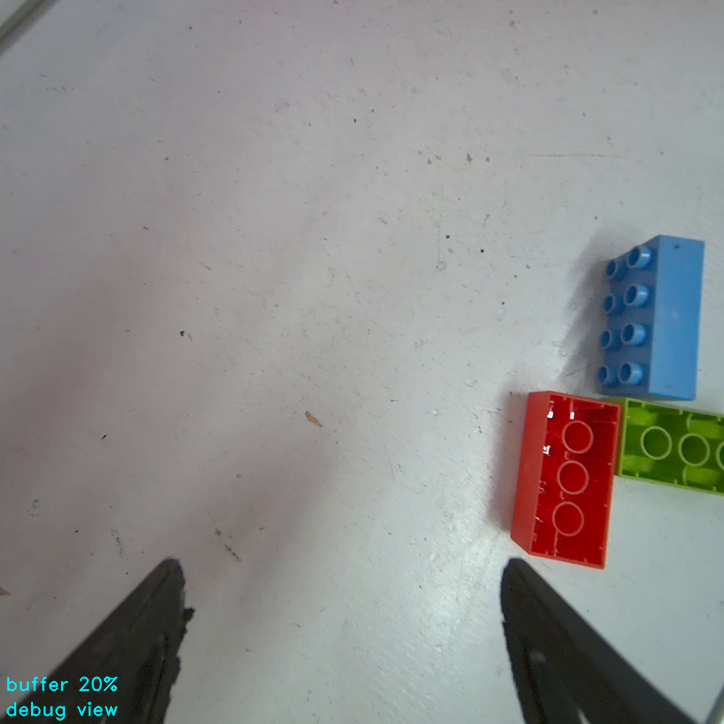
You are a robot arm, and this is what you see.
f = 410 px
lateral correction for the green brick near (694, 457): right
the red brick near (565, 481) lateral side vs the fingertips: right
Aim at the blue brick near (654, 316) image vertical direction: up
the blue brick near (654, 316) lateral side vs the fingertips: right
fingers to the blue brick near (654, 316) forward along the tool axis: 9.3 cm
